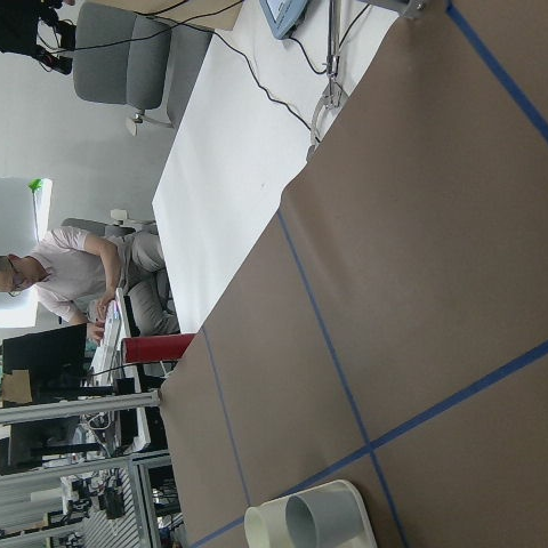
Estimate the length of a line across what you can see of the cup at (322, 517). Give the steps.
Actual size ≈ 9.7 cm
Edge pixels: (288, 528), (358, 507)
Apparent size = sqrt((358 - 288)^2 + (528 - 507)^2) = 73 px
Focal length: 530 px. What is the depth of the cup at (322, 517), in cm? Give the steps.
Depth = focal length * actual size / apparent size = 530 * 9.7 / 73 = 70.4 cm
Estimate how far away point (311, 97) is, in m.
0.968
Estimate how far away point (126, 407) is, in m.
1.392
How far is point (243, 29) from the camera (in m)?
1.201
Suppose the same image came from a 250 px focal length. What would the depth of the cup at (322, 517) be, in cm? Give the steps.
Depth = focal length * actual size / apparent size = 250 * 9.7 / 73 = 33.2 cm
